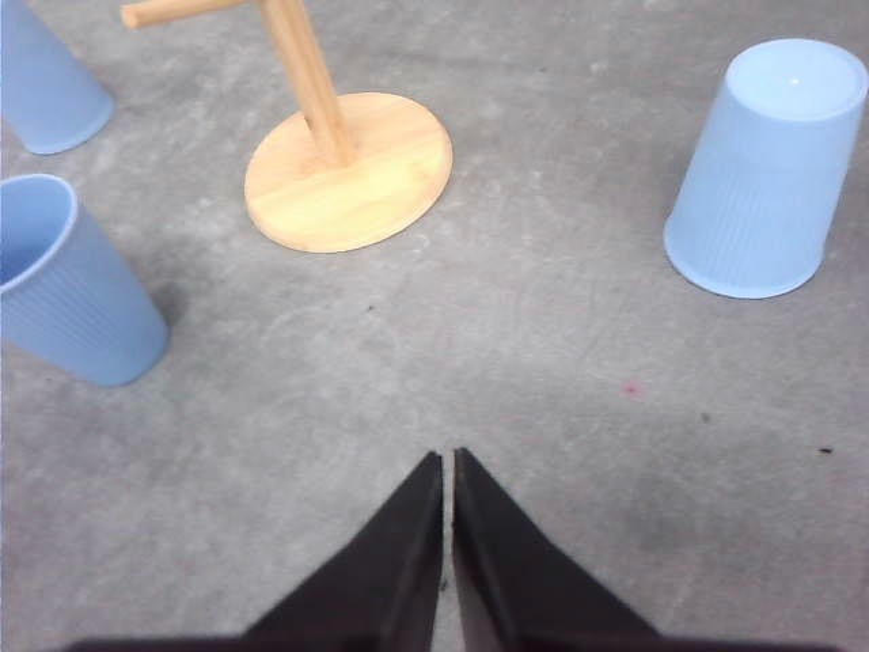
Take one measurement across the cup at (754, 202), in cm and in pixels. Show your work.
Real size ≈ 12.6 cm
Edges: (729, 295), (800, 39)
Size in the image = sqrt((800 - 729)^2 + (295 - 39)^2) = 266 px
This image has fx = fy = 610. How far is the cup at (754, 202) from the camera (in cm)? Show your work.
Distance from the camera = focal length * real size / size in the image = 610 * 12.6 / 266 = 28.9 cm
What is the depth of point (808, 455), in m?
0.285
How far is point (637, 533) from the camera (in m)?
0.279
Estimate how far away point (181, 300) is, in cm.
40.3
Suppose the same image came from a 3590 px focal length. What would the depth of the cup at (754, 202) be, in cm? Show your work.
Distance from the camera = focal length * real size / size in the image = 3590 * 12.6 / 266 = 170.1 cm
